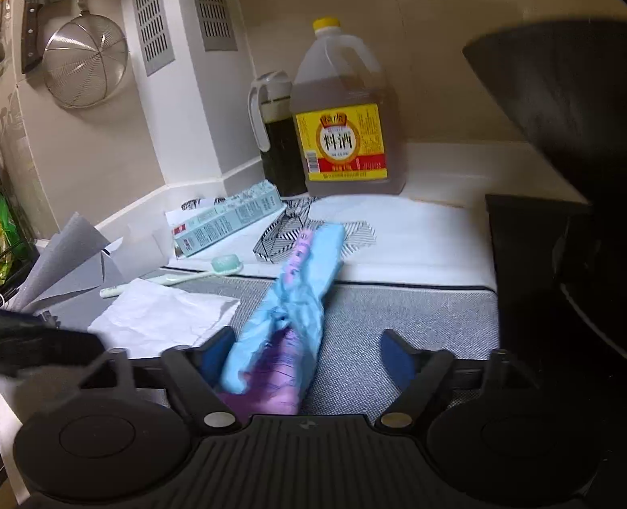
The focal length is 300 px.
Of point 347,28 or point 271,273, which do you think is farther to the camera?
point 347,28

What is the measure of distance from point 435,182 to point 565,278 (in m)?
0.255

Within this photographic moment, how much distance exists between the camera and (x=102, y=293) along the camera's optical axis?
0.285 metres

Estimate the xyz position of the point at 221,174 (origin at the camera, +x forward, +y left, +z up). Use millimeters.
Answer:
(439, 142, 124)

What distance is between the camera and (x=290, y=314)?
0.442 feet

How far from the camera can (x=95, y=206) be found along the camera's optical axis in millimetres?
378

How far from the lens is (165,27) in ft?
1.064

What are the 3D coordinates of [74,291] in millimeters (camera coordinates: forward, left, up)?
(299, 312, -46)

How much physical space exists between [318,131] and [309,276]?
26.8 centimetres

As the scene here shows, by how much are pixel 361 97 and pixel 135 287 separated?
33.6 cm

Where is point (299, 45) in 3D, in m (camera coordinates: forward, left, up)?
(0.408, 0.022, 0.344)

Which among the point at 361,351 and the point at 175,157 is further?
the point at 175,157

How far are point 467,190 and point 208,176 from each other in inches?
15.02

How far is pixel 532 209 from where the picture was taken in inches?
10.58

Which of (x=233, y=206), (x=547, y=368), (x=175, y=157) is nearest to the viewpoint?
(x=547, y=368)

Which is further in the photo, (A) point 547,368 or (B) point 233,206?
(B) point 233,206

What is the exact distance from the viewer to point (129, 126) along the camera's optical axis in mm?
410

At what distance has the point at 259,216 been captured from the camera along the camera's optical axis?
1.135 feet

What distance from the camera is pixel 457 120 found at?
37.1 cm

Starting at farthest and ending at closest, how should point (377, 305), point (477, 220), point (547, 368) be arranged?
point (477, 220)
point (377, 305)
point (547, 368)

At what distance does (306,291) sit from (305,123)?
0.958ft

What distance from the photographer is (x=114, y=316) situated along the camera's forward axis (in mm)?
243

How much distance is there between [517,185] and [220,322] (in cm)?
39.9
